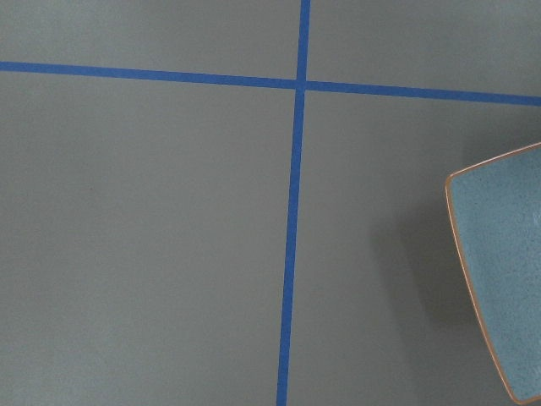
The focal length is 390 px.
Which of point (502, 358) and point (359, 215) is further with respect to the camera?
point (359, 215)

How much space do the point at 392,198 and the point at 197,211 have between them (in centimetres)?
20.1

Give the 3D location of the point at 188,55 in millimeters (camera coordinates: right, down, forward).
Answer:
(-85, -156, 409)

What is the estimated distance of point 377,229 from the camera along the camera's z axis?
0.402 metres

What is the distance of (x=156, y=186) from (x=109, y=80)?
0.121 m

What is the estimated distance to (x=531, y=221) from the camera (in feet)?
1.128

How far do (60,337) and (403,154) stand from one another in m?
0.396

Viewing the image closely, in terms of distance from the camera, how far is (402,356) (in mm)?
396

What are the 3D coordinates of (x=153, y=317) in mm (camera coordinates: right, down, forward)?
(-118, 114, 396)

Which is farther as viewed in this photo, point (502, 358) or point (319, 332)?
point (319, 332)

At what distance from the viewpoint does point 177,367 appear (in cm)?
39.4

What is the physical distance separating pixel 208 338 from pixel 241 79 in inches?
10.55

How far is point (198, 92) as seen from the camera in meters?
0.408

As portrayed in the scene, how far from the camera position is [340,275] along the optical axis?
0.399 metres

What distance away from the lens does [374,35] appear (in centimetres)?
41.2

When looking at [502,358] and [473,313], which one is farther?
[473,313]

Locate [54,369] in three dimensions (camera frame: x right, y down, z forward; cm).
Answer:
(-21.7, 16.6, 39.3)

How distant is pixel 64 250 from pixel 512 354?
0.428m

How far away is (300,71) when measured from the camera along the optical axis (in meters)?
0.409

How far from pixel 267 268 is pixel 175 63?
0.233 meters

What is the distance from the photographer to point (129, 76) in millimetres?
407
